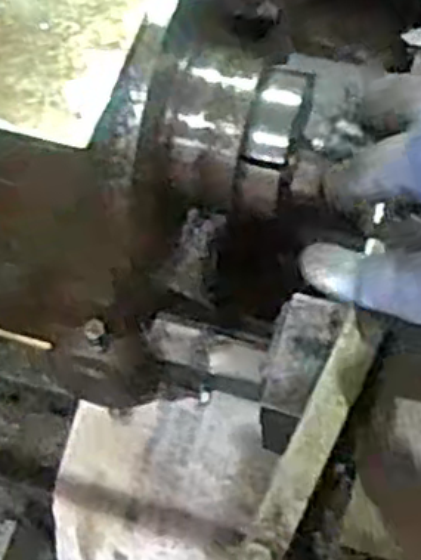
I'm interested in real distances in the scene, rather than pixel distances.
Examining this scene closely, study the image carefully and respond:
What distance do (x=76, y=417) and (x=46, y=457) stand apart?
4.4 cm

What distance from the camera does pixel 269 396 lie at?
1.594 feet

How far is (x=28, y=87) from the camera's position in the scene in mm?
372

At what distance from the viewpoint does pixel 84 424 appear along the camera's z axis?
602mm

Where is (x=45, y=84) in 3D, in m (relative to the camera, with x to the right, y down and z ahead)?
(-0.063, -0.074, 0.373)

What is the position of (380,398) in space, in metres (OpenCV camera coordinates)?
(0.081, 0.056, 0.465)

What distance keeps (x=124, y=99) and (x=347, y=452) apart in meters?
0.196

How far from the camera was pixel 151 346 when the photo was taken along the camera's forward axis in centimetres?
51.9

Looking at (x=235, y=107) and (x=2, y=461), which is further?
(x=2, y=461)

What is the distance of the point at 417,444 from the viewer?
0.447 meters

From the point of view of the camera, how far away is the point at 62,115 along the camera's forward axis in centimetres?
36.8

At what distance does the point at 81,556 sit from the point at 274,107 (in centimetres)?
34.0

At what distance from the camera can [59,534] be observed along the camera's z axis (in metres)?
0.628

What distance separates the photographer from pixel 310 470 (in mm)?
423

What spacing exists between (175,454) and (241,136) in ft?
0.790

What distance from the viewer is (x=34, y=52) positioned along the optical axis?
1.246 ft

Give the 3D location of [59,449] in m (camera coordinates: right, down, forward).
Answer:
(-0.096, 0.108, 0.622)

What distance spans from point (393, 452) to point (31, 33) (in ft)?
0.799

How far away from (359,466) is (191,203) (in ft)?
0.471
